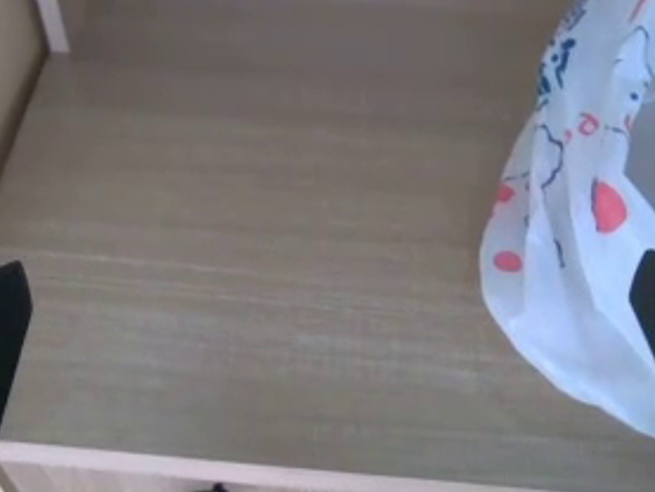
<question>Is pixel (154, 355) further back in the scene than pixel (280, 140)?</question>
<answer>No.</answer>
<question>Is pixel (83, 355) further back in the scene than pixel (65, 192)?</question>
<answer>No.</answer>
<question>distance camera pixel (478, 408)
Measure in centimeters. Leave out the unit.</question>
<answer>43.5</answer>
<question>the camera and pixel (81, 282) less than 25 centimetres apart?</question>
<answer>No.</answer>
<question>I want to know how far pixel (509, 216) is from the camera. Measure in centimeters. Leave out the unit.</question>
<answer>47.9</answer>
